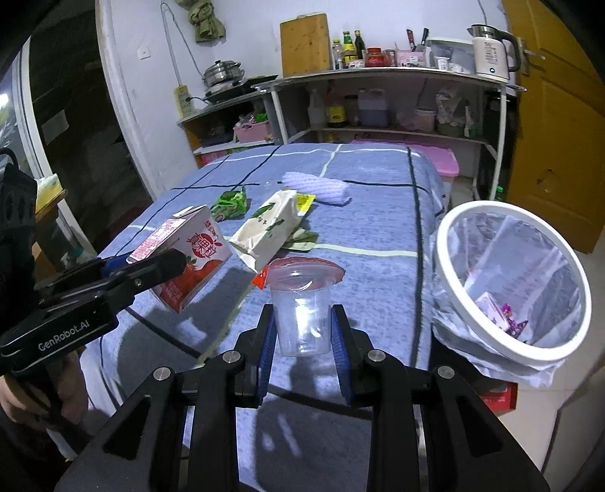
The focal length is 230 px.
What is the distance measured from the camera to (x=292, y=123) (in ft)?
3.56

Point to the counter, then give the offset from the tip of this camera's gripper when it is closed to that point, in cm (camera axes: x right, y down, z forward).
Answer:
(378,212), offset (9.5, -8.8, 14.4)

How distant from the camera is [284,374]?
154 millimetres

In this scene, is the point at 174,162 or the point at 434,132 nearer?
the point at 434,132

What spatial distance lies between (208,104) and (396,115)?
3.686 feet

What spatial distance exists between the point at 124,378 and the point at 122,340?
5.2 centimetres

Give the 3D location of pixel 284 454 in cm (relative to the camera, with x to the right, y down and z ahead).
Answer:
(-1.1, 12.9, 10.9)

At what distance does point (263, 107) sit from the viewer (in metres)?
0.99

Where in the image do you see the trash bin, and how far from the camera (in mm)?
(454,242), 248 mm

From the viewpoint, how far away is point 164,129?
3.678 feet

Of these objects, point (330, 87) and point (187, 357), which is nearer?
point (187, 357)

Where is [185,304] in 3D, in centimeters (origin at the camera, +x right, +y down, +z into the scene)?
(-8.3, 3.6, 15.0)

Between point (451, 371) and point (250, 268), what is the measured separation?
0.710 ft

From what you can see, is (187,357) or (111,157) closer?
(187,357)

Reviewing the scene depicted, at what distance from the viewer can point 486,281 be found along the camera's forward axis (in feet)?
0.95

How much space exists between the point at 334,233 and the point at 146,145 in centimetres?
142.2

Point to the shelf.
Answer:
[397,76]

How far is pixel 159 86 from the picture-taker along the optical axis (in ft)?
3.12

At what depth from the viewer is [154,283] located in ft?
0.39

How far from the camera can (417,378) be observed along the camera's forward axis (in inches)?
2.63
